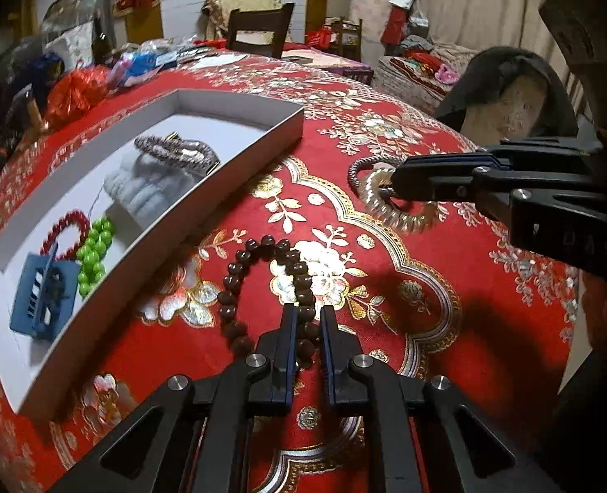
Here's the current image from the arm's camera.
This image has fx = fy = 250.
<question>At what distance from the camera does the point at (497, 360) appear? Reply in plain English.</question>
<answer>The point at (497, 360) is at a depth of 0.114 meters.</answer>
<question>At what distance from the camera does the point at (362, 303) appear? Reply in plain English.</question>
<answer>The point at (362, 303) is at a depth of 0.139 meters.</answer>
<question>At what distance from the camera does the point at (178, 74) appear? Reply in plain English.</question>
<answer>The point at (178, 74) is at a depth of 0.474 meters.</answer>
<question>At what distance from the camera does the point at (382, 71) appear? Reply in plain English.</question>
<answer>The point at (382, 71) is at a depth of 2.199 meters.</answer>
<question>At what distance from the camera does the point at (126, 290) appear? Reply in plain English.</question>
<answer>The point at (126, 290) is at a depth of 0.122 meters.</answer>
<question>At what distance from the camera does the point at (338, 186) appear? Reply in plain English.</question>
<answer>The point at (338, 186) is at a depth of 0.199 meters.</answer>
